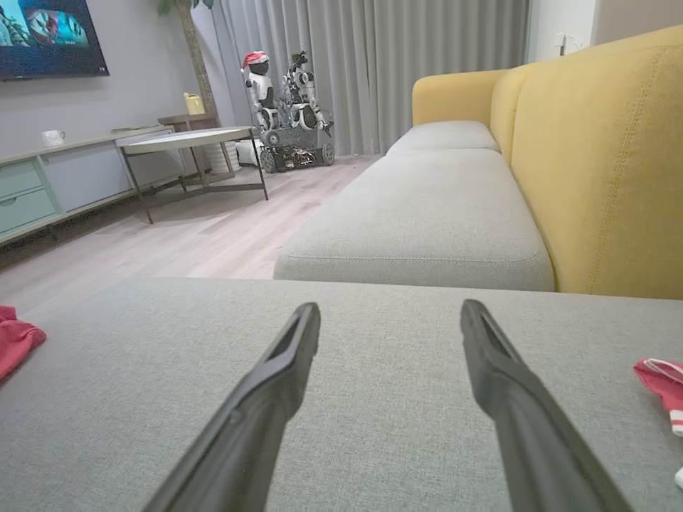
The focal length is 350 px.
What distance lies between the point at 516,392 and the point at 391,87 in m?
3.973

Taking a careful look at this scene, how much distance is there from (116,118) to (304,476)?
3.257 metres

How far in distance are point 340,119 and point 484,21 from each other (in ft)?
5.356

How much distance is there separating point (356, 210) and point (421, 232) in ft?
0.668

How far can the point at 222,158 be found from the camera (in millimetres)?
3396

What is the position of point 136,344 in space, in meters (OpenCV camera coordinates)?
(-0.240, 0.105, 0.431)

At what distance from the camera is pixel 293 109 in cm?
355.8

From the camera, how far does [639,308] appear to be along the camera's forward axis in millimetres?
366

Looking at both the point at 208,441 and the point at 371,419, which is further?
the point at 371,419

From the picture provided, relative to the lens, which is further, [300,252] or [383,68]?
[383,68]

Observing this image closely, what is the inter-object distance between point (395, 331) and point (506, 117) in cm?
159.7

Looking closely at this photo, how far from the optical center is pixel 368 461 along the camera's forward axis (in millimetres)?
240

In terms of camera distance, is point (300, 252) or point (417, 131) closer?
point (300, 252)

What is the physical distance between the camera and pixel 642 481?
0.621ft

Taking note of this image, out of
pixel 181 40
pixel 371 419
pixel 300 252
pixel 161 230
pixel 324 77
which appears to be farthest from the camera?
pixel 324 77

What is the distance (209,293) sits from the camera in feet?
1.786

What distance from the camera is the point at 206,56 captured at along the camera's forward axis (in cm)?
369.7

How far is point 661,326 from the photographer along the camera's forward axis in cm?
32.7

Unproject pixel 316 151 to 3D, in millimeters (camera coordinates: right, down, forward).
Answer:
(-235, -998, 3514)

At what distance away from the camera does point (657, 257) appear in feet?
1.497

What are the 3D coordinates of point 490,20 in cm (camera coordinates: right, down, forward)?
(133.8, -212.9, 313.0)

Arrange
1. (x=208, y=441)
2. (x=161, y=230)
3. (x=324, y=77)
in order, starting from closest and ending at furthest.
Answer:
(x=208, y=441)
(x=161, y=230)
(x=324, y=77)

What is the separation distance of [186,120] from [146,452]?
123.40 inches
